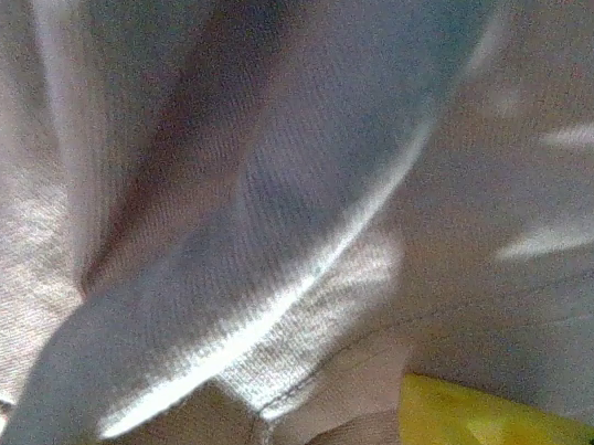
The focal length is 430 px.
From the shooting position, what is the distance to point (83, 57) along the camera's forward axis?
6.2 cm

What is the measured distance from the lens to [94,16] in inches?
2.48

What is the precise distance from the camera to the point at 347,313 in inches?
3.15

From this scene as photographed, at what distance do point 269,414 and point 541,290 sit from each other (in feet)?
0.193

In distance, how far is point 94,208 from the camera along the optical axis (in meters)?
0.070

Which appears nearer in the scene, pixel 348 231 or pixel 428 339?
pixel 348 231

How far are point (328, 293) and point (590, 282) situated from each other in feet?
0.165

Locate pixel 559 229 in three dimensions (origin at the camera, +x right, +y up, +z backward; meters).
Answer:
(0.047, -0.001, -0.076)

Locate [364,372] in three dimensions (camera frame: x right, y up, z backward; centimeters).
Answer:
(1.4, -3.2, -9.0)

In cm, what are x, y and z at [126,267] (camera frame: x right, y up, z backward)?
(-2.9, -0.8, -7.3)

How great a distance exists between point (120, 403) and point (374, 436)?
62 millimetres

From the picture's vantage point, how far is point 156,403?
0.227 feet

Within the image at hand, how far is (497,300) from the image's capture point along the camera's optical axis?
0.272 feet

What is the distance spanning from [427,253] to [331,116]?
3.1 cm

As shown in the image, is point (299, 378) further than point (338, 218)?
Yes

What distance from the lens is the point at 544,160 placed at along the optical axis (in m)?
0.074

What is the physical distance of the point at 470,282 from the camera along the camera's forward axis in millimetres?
82

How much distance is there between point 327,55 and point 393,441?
84mm

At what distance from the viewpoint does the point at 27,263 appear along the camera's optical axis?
0.253 feet

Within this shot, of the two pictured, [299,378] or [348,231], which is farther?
[299,378]

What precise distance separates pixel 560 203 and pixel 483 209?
14 millimetres
